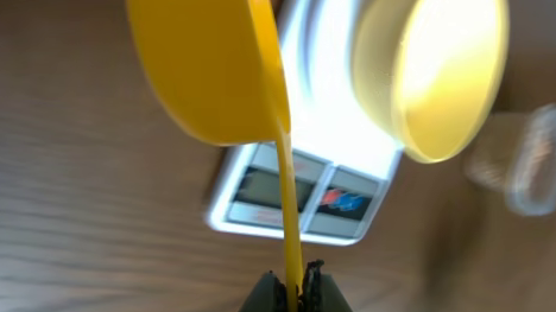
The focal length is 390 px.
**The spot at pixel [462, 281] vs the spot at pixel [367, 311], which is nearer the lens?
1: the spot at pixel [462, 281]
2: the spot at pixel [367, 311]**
2

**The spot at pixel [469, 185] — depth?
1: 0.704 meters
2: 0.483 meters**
2

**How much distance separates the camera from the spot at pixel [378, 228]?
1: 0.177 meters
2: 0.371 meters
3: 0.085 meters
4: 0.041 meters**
2

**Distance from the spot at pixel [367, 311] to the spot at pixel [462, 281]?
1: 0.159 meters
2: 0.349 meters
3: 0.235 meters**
3

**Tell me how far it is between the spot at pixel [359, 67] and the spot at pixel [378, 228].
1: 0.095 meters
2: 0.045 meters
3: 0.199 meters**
3

